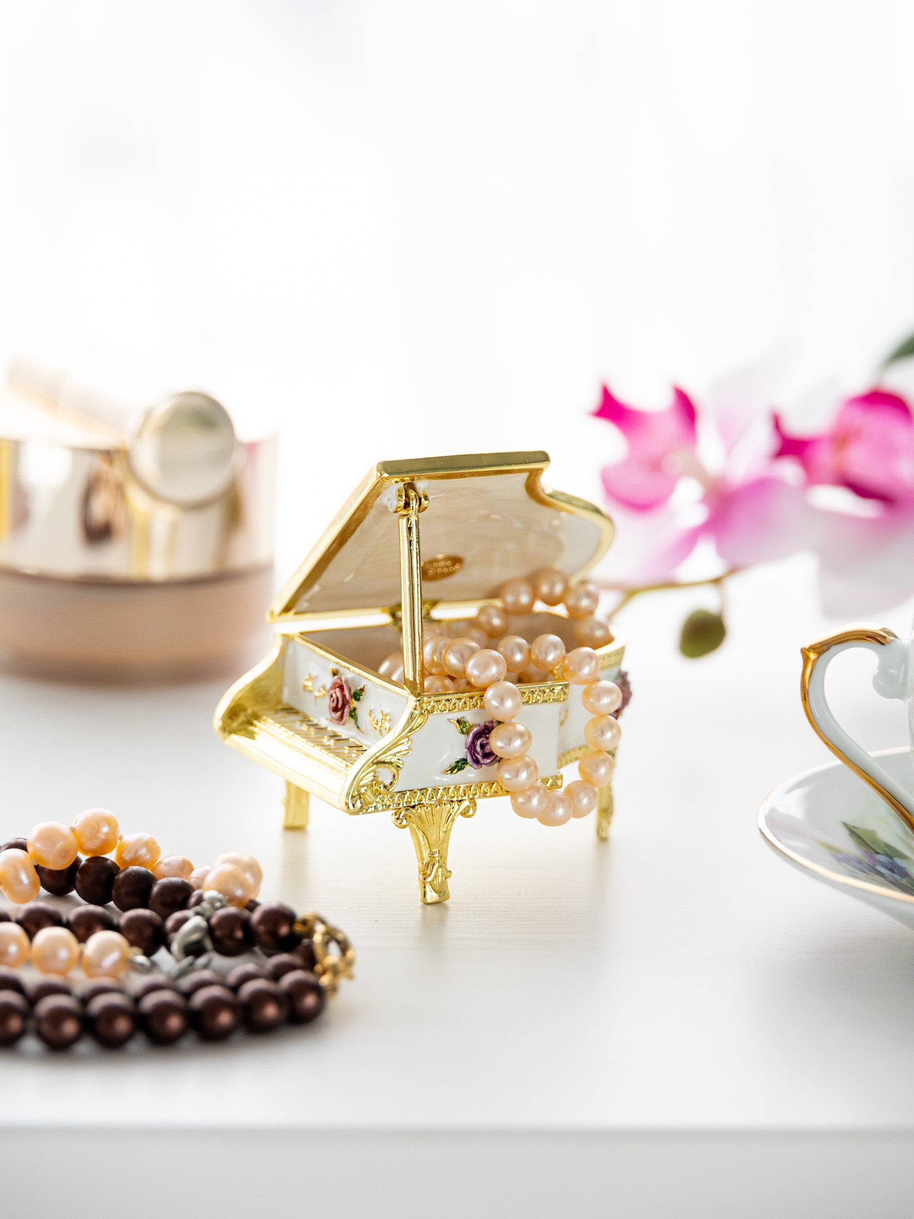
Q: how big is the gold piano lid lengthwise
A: ~6.4 cm
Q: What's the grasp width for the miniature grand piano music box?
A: ~7.2 cm
